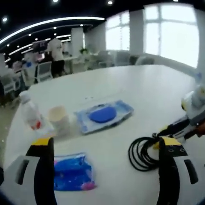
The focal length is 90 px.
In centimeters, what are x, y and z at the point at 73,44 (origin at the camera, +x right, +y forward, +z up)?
(-178.5, 440.4, 346.0)

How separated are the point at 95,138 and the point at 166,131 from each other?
0.223 m

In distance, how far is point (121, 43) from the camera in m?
2.998

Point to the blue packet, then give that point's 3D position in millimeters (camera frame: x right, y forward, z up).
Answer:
[72,172], at (-70, 153, -158)

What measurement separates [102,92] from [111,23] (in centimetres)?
433.1

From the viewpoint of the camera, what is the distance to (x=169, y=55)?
1.626 meters

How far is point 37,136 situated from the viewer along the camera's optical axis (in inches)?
10.24

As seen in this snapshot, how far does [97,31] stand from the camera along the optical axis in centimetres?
406.6

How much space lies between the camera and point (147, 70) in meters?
1.008

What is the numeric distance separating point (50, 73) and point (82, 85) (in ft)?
6.569

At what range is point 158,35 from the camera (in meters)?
1.622

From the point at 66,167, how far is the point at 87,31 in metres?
6.895

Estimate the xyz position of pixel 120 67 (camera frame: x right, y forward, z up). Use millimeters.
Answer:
(234, 1102, 458)

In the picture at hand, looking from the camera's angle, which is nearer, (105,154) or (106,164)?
(106,164)

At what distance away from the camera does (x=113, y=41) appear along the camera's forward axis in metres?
3.374

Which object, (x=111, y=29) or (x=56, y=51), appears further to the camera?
(x=111, y=29)

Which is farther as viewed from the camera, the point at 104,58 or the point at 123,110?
the point at 104,58

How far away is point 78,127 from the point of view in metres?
0.309
